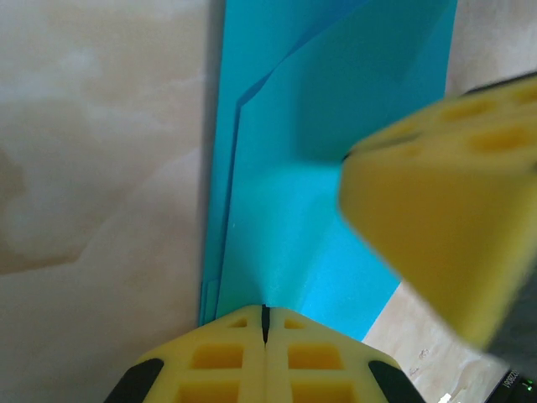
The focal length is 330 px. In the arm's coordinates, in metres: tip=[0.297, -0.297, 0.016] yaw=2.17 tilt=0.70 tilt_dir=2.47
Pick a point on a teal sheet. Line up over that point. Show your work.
Teal sheet: at (321, 73)
Spot straight below the gripper: (259, 320)
Offset right in the image ~ 0.018 m
Offset up in the image ~ 0.067 m
Image right, in the arm's axes = (cos(yaw), sin(yaw)) = (cos(2.17), sin(2.17)) = (-0.564, 0.826)
Image up, in the arm's axes = (-sin(yaw), cos(yaw)) = (-0.826, -0.564)
Move = offset right * image right + offset up * image up = 0.018 * (-0.564, 0.826) + 0.067 * (-0.826, -0.564) = (-0.065, -0.023) m
New position = tip + move = (0.297, -0.297) + (-0.065, -0.023) = (0.232, -0.320) m
Distance to move = sqrt((-0.065)**2 + (-0.023)**2) = 0.069 m
Lined up before the move (within 0.02 m)? 0.069 >= 0.02, so no
